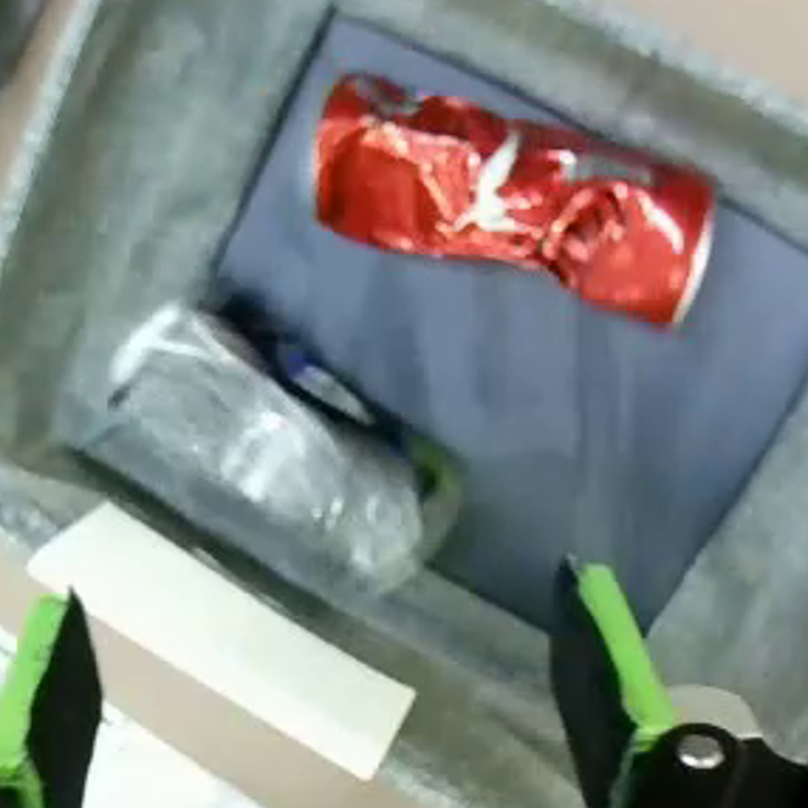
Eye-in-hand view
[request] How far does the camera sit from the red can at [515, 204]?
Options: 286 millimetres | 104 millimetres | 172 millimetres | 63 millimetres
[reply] 286 millimetres
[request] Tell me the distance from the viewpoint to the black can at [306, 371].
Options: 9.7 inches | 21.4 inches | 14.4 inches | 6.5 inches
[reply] 14.4 inches
